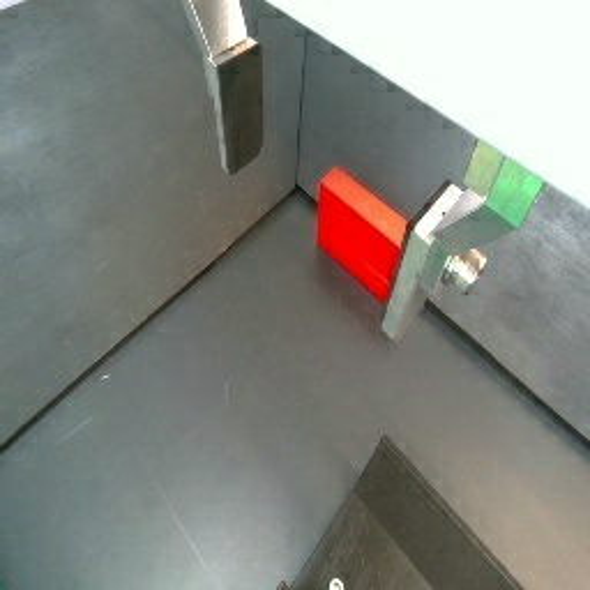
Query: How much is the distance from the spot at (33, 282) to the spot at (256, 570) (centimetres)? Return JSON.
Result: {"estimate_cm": 23.9}
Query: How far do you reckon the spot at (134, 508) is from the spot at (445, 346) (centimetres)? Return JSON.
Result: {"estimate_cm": 27.6}
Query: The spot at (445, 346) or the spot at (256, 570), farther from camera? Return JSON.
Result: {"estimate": "spot at (445, 346)"}
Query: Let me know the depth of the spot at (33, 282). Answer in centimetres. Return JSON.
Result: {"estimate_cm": 28.5}
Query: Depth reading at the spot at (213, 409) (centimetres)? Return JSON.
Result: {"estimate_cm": 30.0}
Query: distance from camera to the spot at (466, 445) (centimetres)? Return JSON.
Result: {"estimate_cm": 28.4}
